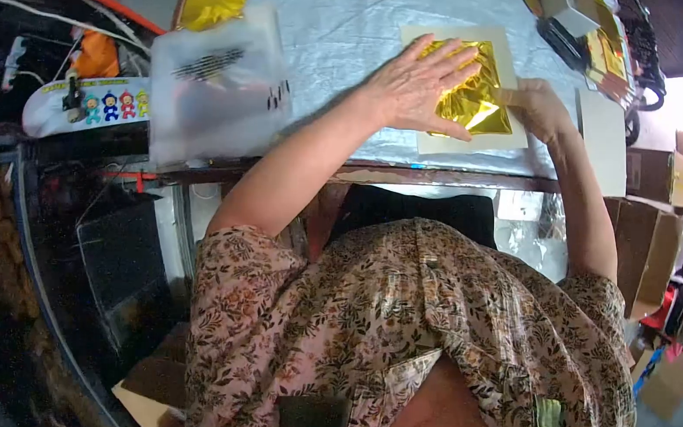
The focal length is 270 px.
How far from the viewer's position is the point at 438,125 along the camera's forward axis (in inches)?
12.60

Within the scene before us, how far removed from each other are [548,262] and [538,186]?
3.856 ft

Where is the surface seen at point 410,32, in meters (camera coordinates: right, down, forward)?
(0.099, -0.261, 0.316)

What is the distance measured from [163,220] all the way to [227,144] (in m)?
0.92

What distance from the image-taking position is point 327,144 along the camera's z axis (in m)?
0.29

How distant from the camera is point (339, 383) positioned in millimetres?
178

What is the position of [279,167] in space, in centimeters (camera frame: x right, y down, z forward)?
(-6.7, -5.0, 28.5)

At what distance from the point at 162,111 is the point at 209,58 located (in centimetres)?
10.9

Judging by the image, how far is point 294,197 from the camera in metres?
0.29

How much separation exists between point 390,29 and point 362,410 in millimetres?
434

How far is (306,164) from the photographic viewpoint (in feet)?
0.94

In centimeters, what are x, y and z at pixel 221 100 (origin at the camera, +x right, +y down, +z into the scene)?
(-17.2, -16.1, 33.5)

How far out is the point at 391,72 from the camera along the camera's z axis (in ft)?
1.00

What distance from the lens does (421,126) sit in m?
0.32

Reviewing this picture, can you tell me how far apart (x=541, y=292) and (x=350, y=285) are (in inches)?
9.11

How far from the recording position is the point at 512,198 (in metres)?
0.91

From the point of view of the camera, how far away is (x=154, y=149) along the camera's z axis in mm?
335

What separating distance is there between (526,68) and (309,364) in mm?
497
